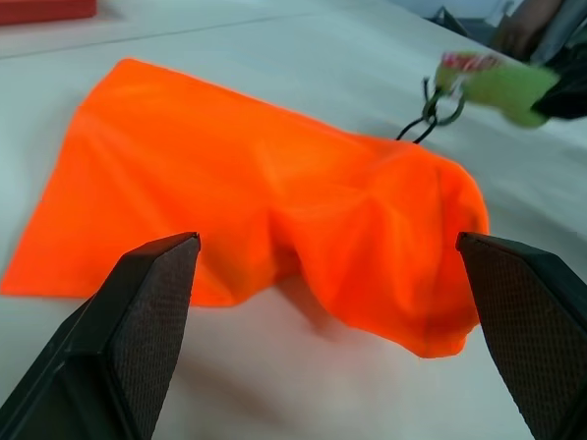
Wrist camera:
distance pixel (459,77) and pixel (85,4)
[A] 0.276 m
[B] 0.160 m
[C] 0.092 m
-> [A]
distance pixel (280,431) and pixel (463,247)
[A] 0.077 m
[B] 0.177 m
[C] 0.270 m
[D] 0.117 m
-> [A]
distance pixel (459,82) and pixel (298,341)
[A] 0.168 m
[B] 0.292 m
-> [A]
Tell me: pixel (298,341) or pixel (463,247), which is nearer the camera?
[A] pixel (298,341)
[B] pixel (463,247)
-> [B]
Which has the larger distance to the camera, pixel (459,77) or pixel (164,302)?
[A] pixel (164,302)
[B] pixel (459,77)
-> [B]
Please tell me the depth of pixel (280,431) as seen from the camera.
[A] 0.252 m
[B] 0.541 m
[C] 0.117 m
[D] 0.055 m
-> [C]
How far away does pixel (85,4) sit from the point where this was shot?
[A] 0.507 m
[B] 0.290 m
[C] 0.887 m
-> [B]
